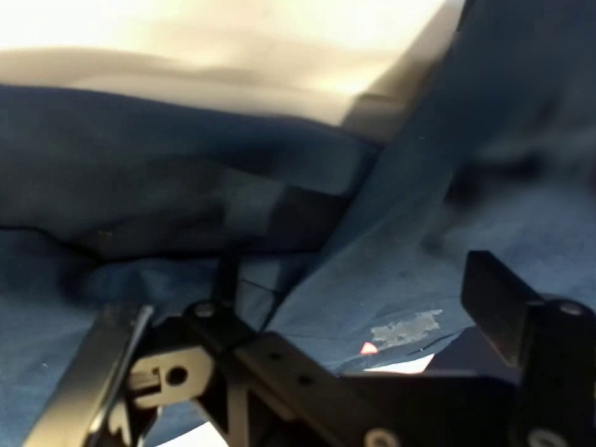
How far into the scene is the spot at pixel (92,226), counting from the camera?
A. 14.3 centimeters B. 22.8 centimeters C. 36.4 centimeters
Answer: A
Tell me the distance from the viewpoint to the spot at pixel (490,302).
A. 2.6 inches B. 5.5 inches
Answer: B
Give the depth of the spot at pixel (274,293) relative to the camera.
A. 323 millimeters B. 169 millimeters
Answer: B
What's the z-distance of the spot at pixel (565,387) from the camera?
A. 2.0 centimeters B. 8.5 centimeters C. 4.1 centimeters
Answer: B
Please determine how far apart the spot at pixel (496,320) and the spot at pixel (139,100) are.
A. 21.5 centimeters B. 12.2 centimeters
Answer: B
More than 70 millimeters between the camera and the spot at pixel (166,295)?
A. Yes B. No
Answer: A
